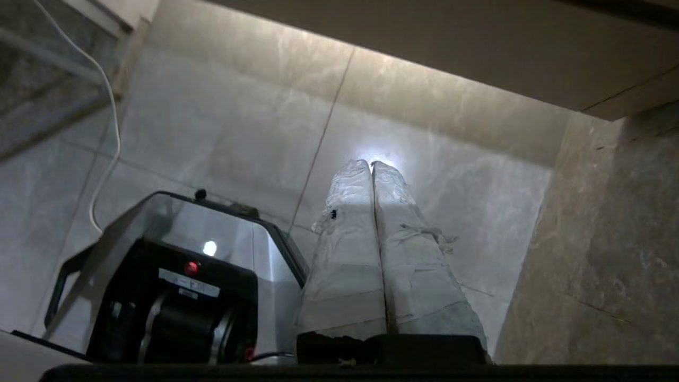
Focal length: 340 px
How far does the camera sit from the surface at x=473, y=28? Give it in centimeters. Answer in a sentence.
The distance between the lens and the surface at x=473, y=28 is 50.3 cm.
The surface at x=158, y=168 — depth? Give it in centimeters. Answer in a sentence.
Relative to the camera, the surface at x=158, y=168 sits at a depth of 93.0 cm.
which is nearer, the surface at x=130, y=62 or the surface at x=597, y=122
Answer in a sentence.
Comparing the surface at x=130, y=62 and the surface at x=597, y=122, the smaller distance from the camera belongs to the surface at x=597, y=122.
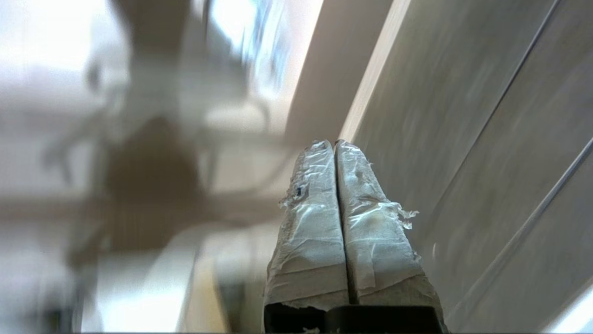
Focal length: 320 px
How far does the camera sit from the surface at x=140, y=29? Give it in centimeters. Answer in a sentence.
The distance between the lens and the surface at x=140, y=29 is 32.5 cm.
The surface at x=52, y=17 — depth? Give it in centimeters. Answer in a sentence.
Relative to the camera, the surface at x=52, y=17 sits at a depth of 29.1 cm.
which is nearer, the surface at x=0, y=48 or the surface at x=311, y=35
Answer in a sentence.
Comparing the surface at x=0, y=48 and the surface at x=311, y=35, the smaller distance from the camera belongs to the surface at x=0, y=48.
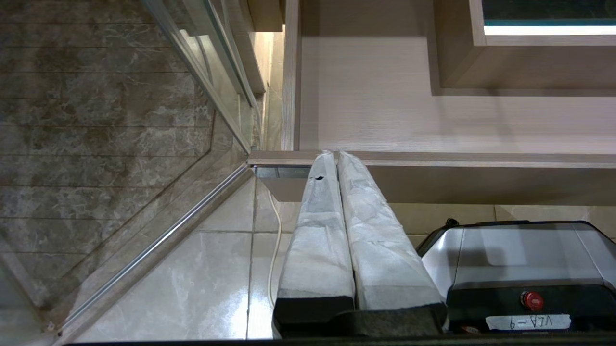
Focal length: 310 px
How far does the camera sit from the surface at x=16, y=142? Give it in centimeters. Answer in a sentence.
The distance between the lens and the surface at x=16, y=142 is 81.8 cm.
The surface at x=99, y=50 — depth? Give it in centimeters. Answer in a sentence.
Relative to the camera, the surface at x=99, y=50 sits at a depth of 89.2 cm.
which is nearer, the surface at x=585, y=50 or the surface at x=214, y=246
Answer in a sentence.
Comparing the surface at x=585, y=50 and the surface at x=214, y=246, the smaller distance from the camera belongs to the surface at x=585, y=50.
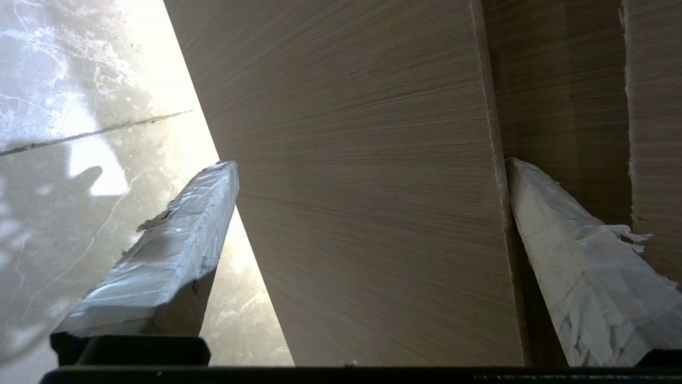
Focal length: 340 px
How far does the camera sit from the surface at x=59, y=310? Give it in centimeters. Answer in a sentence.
The distance between the lens and the surface at x=59, y=310 is 42.2 cm.
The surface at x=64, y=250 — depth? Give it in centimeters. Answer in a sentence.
Relative to the camera, the surface at x=64, y=250 sits at a depth of 42.1 cm.
